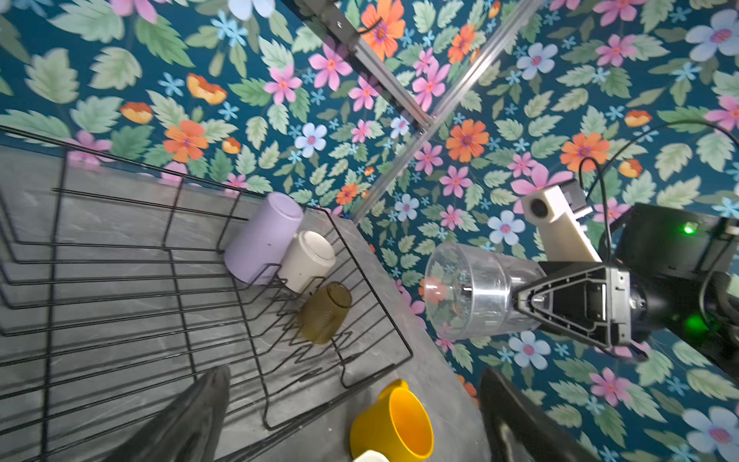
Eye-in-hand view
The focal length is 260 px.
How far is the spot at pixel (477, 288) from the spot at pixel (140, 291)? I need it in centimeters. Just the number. 39.7
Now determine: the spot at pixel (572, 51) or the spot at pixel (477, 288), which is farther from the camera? spot at pixel (572, 51)
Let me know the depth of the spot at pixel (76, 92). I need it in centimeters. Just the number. 36.7
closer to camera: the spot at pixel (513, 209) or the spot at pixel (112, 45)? spot at pixel (112, 45)
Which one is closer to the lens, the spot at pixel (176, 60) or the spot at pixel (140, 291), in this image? spot at pixel (140, 291)
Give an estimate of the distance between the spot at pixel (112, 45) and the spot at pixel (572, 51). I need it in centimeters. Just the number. 94.7
